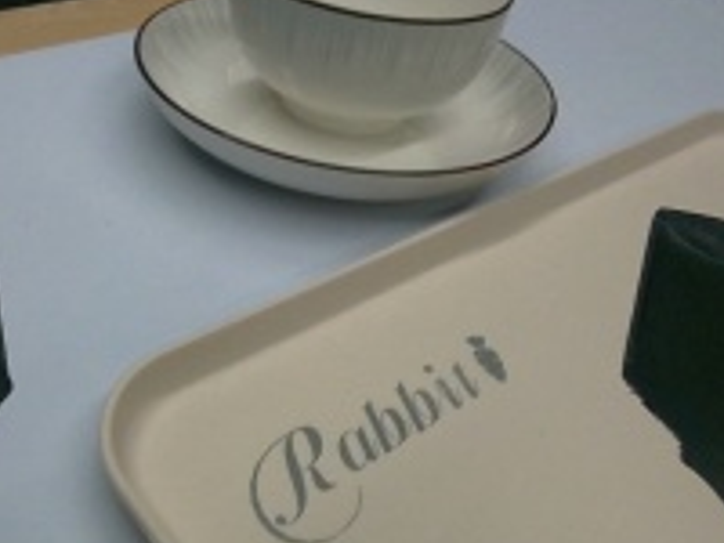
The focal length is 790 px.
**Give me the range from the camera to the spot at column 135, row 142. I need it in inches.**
12.8 in

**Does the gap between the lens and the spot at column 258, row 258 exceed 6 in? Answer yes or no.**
yes

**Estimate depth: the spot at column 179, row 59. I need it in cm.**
35.5 cm

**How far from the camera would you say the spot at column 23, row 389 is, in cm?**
21.3 cm

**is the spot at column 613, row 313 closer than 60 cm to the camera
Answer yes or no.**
yes

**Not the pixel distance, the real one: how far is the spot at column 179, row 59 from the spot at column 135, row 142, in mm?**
53 mm

